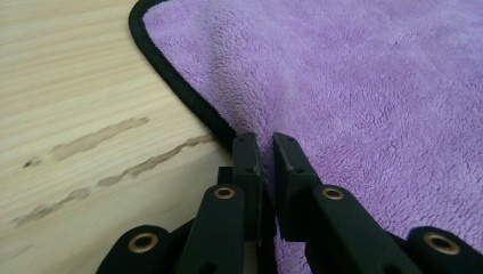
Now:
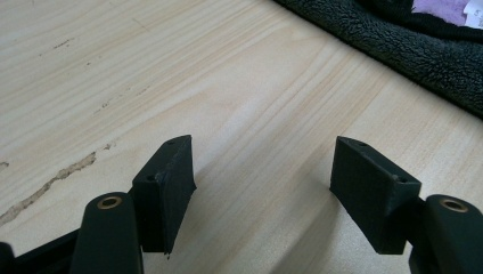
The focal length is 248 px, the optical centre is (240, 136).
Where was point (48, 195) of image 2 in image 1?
[177, 157]
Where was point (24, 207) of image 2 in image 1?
[158, 161]
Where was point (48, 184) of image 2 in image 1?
[177, 147]
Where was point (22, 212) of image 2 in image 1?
[156, 165]
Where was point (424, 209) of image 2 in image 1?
on the gripper
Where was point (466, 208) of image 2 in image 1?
on the gripper
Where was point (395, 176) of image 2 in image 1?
on the gripper
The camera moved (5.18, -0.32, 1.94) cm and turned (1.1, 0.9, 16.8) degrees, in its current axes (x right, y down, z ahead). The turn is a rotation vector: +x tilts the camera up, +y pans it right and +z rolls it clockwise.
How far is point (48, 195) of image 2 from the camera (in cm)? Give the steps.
In image 1: (177, 157)
Lens distortion: small
Without the rotation = (177, 157) rotated by (-1.1, -0.9, -16.8) degrees = (182, 180)
Shift in x = 182 - 48 = 134 px
Pixels from centre = 182 - 240 = -58 px
Depth = (focal length · move right - pixels from centre · move ahead) / shift = (248 · 5.18 - (-58) · 1.94) / 134 = (1284.64 - (-112.52)) / 134 = 1397.16 / 134 = 10.4 cm
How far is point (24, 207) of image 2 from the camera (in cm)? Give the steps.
In image 1: (158, 161)
Lens distortion: small
Without the rotation = (158, 161) rotated by (-1.1, -0.9, -16.8) degrees = (165, 189)
Shift in x = 165 - 24 = 141 px
Pixels from centre = 165 - 240 = -75 px
Depth = (focal length · move right - pixels from centre · move ahead) / shift = (248 · 5.18 - (-75) · 1.94) / 141 = (1284.64 - (-145.5)) / 141 = 1430.14 / 141 = 10.1 cm
